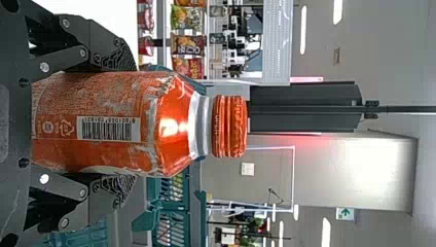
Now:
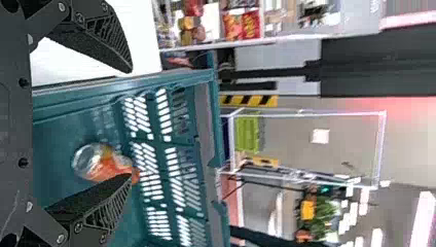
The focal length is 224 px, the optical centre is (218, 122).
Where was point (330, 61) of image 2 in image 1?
[256, 102]
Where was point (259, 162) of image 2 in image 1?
hidden
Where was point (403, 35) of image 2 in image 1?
[303, 88]
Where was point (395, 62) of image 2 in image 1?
[300, 106]
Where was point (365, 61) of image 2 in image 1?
[281, 104]
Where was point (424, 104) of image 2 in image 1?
[318, 141]
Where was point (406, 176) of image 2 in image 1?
[312, 199]
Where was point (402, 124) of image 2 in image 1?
[306, 156]
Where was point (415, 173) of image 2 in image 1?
[317, 196]
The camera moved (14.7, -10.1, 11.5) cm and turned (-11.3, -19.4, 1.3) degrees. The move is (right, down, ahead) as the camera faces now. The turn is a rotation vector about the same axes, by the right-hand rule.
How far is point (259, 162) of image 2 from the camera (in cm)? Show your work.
Same point in image 1: hidden, so can't triangulate
Depth ≈ 227.5 cm
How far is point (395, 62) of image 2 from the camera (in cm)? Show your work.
Same point in image 1: (300, 106)
Lens distortion: small
With the camera's turn undone = (300, 106) rotated by (11.3, 19.4, -1.3) degrees = (408, 48)
Parallax in y = 48 - 62 = -14 px
Pixels from centre = 48 - 122 = -74 px
Depth = (focal length * move down - pixels from centre * move ahead) / parallax = (224 * (-10.1) - (-74) * 11.5) / (-14) = (-2262.4 - (-851)) / (-14) = -1411.4 / (-14) = 100.8 cm
